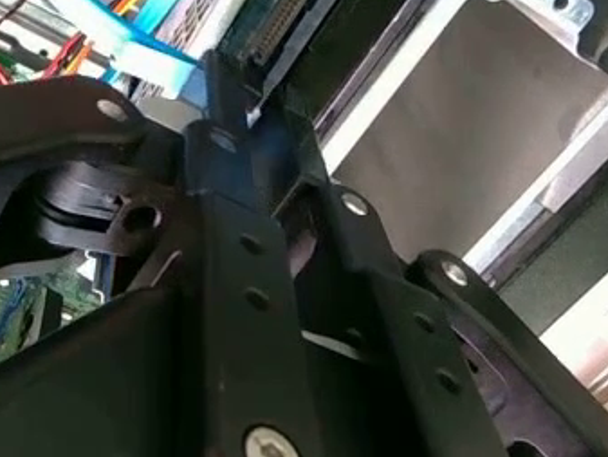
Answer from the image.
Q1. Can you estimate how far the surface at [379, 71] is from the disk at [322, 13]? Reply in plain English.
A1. A string stretched from the disk at [322, 13] to the surface at [379, 71] would measure 19 mm.

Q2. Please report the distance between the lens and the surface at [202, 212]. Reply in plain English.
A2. The range from the camera to the surface at [202, 212] is 95 mm.

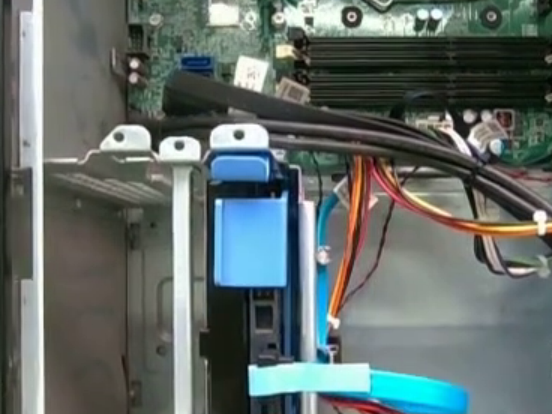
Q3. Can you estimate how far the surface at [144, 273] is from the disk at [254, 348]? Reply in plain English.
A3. A string stretched from the disk at [254, 348] to the surface at [144, 273] would measure 168 mm.

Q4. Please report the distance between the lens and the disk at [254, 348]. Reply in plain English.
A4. The range from the camera to the disk at [254, 348] is 179 mm.

